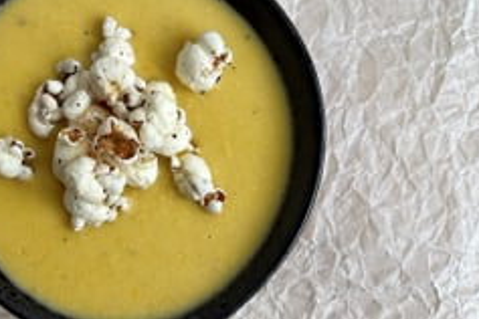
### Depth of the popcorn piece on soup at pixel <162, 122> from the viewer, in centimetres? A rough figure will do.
approx. 58 centimetres

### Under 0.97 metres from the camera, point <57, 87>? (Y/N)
Y

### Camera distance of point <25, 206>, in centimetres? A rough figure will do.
approx. 59 centimetres

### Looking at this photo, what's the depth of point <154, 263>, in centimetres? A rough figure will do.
approx. 59 centimetres

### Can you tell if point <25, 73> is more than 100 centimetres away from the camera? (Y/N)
N

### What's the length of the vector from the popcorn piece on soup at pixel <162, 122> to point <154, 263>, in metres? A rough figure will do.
approx. 0.06 metres

